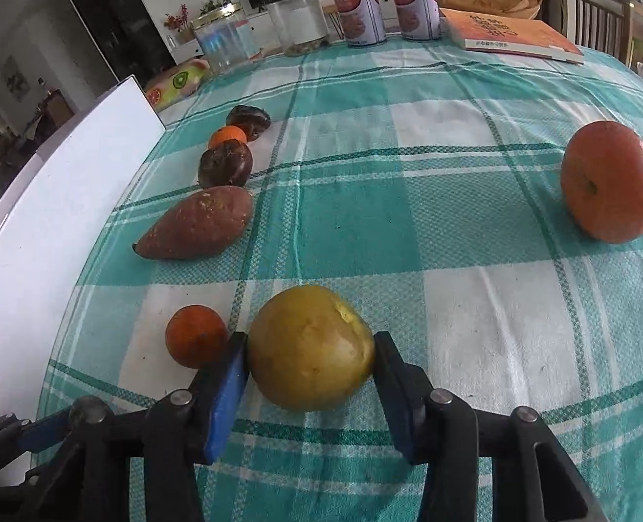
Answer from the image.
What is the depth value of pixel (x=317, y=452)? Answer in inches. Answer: Roughly 4.2 in.
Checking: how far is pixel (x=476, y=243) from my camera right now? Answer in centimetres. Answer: Roughly 14.5 cm.
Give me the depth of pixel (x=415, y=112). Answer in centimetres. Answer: Roughly 22.5 cm.
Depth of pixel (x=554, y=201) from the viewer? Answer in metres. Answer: Roughly 0.145 m.
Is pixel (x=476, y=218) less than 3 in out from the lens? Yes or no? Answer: No.
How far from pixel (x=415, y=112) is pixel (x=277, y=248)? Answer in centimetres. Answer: Roughly 16.7 cm.
